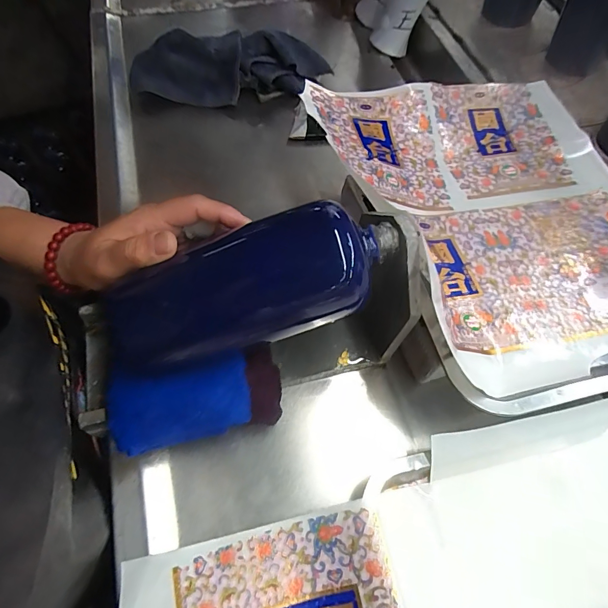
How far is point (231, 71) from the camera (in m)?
0.498
